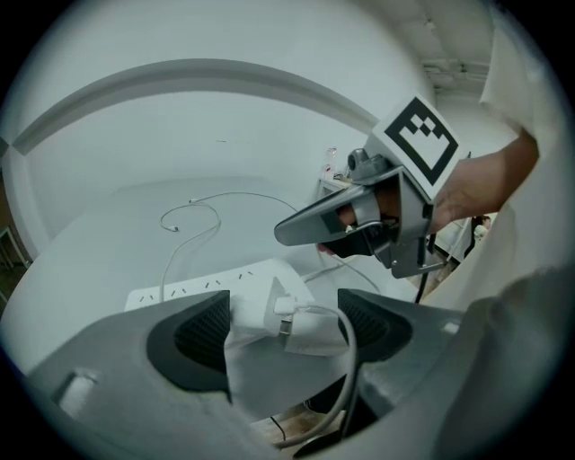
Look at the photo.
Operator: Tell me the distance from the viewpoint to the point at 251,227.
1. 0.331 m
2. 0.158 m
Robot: 1. 0.331 m
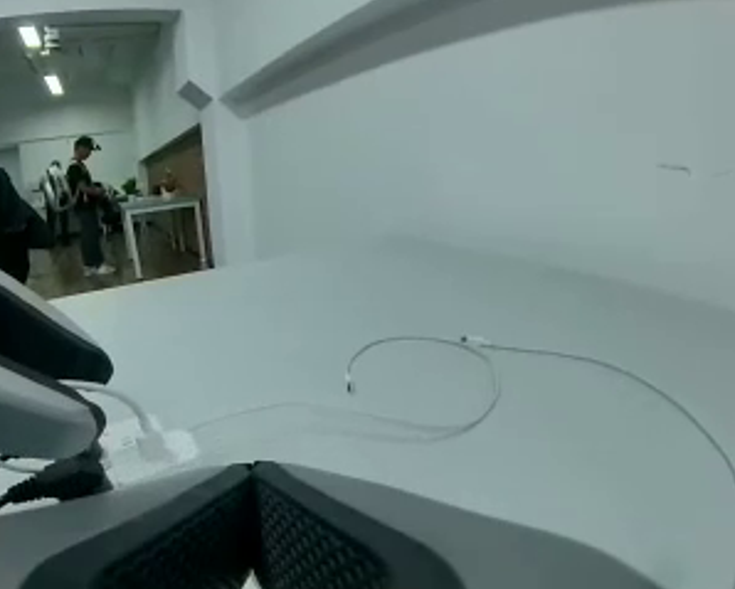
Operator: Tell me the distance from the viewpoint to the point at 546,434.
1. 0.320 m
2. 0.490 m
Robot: 1. 0.320 m
